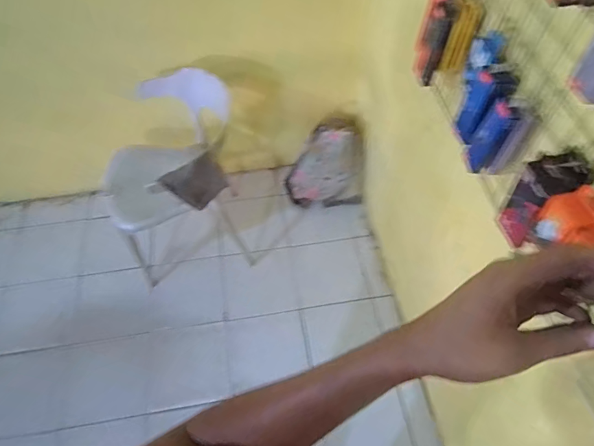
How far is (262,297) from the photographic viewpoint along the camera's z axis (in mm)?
1681

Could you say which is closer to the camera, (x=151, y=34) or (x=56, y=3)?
(x=56, y=3)

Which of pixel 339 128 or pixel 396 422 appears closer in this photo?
pixel 396 422

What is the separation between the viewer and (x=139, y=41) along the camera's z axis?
4.309 feet

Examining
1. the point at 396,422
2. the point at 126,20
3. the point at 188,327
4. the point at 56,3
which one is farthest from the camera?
the point at 188,327

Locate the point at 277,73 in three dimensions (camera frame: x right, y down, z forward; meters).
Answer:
(-0.084, -0.641, 1.797)

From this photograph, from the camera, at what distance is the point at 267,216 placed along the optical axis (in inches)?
75.39

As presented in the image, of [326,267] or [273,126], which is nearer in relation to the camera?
[326,267]

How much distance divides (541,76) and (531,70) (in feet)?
0.10

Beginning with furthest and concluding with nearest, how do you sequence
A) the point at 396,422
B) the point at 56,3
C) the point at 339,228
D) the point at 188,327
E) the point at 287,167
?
the point at 287,167
the point at 339,228
the point at 188,327
the point at 396,422
the point at 56,3

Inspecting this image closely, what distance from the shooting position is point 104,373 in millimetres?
1592

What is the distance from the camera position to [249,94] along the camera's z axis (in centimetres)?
178.7

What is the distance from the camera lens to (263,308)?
166.0 centimetres

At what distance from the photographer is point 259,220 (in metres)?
1.92

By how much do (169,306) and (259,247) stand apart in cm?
43.5

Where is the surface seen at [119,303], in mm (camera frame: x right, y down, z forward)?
(-733, 333, 1728)

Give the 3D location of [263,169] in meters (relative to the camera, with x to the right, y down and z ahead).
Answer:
(-0.162, -0.263, 2.055)

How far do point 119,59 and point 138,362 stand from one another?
3.578 feet

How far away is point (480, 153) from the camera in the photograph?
805 millimetres

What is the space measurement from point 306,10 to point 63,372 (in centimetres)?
169.0

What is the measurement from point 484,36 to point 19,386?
1.82 meters

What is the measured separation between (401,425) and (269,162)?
1275 mm

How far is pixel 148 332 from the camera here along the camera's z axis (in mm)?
1653
